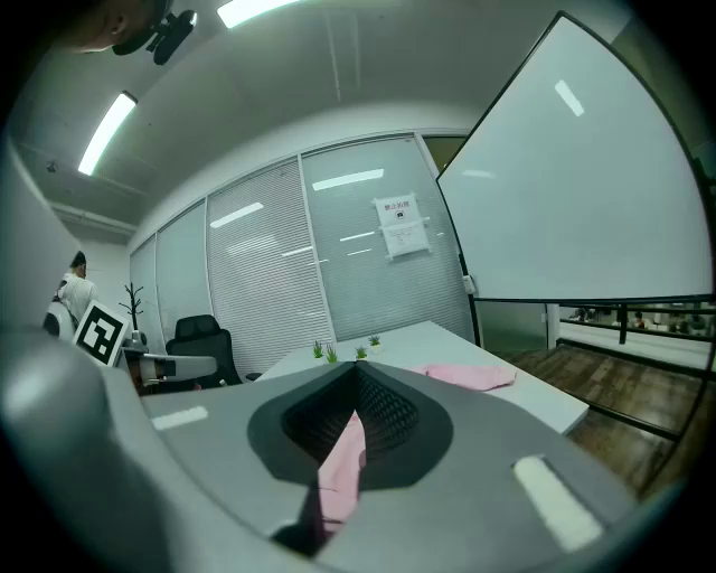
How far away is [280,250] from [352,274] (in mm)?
613

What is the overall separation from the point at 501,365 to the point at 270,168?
2.036 m

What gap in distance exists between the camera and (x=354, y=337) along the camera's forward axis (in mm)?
1208

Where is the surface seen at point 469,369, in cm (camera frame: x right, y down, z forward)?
(34.4, 27.6, 43.1)

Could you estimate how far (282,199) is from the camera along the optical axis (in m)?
1.288

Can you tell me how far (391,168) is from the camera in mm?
1249

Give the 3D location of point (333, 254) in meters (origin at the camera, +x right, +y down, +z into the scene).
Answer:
(-0.178, -0.194, 1.247)

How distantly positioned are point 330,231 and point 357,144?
33.83 inches

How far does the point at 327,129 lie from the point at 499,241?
5.716 feet

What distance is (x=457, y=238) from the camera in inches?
41.18

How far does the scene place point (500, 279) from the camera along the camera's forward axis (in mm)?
748

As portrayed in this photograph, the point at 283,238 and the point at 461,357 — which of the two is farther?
the point at 283,238

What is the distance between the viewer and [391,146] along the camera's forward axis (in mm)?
1264

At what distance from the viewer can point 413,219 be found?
1.211 meters

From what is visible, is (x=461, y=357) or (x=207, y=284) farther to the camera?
(x=207, y=284)

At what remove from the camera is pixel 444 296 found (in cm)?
119.2

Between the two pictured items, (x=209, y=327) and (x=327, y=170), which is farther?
(x=327, y=170)
